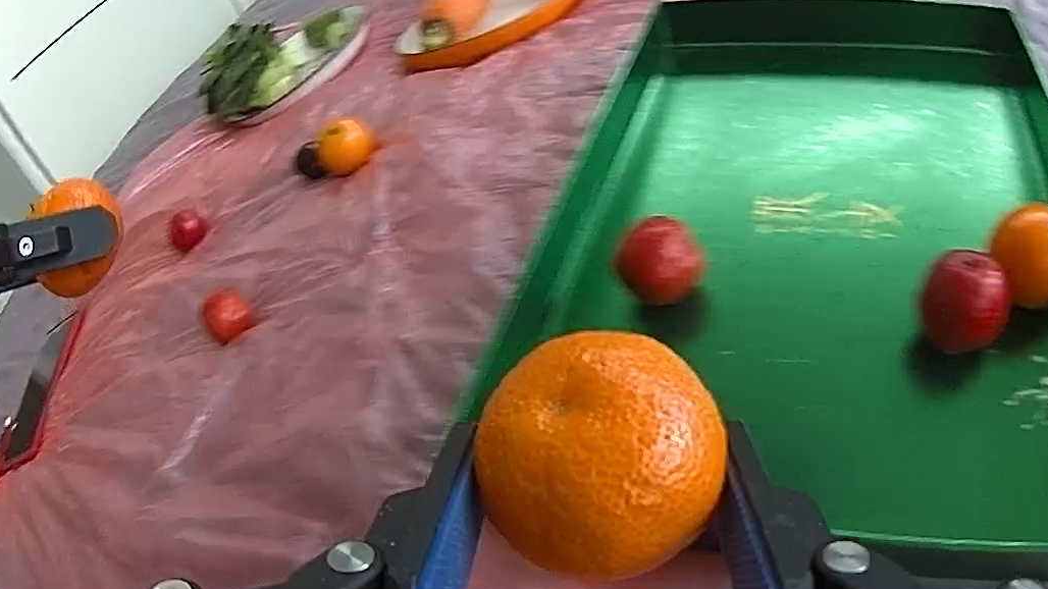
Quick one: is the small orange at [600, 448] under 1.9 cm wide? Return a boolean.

False

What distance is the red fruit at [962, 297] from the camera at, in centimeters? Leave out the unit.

17.9

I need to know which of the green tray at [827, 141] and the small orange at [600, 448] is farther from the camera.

green tray

